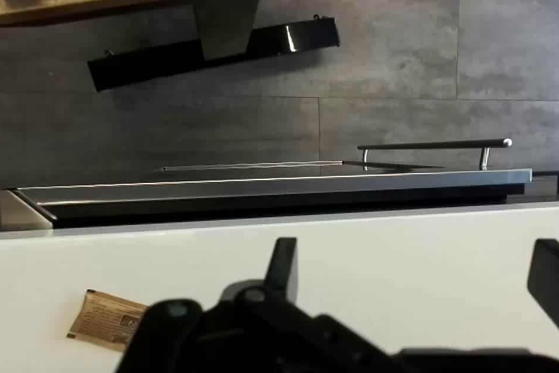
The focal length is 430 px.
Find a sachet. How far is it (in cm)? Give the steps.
Position in the image: (106, 321)
Endpoints: (99, 345), (114, 295)
Size in the image = √((114 − 99)² + (345 − 295)²) = 52 px
True size ≈ 5.1 cm
Distance from the camera = focal length × true size / size in the image = 430 × 5.1 / 52 = 42.2 cm
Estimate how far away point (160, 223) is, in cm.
47.2
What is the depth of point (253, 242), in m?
0.434
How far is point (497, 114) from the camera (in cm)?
146.0
